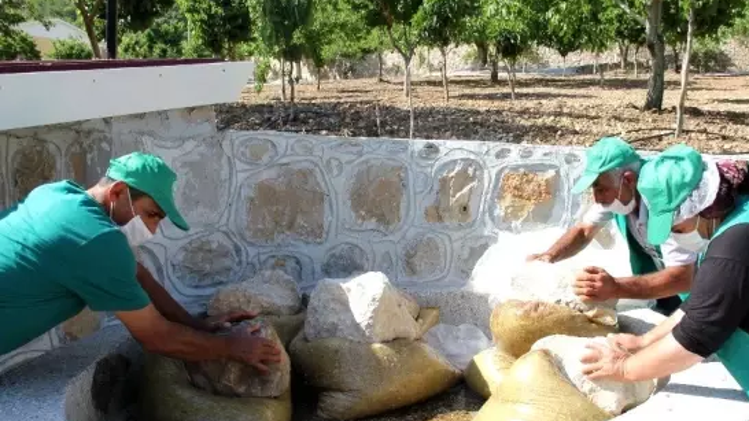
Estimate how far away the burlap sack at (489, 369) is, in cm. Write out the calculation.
Edges: (501, 350), (473, 390)
True size ≈ 20.2 cm
Size in the image = sqrt((501 - 473)^2 + (390 - 350)^2) = 49 px
Focal length ≈ 820 px
Distance = focal length * true size / size in the image = 820 * 20.2 / 49 = 338.0 cm
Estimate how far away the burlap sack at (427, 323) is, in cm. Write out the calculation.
Edges: (423, 307), (423, 336)
True size ≈ 13.0 cm
Size in the image = 336 - 307 = 29 px
Distance = focal length * true size / size in the image = 820 * 13.0 / 29 = 367.6 cm
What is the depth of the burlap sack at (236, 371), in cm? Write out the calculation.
Edges: (185, 363), (290, 363)
True size ≈ 38.1 cm
Size in the image = 290 - 185 = 105 px
Distance = focal length * true size / size in the image = 820 * 38.1 / 105 = 297.5 cm
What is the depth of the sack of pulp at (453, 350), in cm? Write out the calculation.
Edges: (429, 329), (466, 367)
True size ≈ 24.8 cm
Size in the image = sqrt((466 - 429)^2 + (367 - 329)^2) = 53 px
Distance = focal length * true size / size in the image = 820 * 24.8 / 53 = 383.7 cm
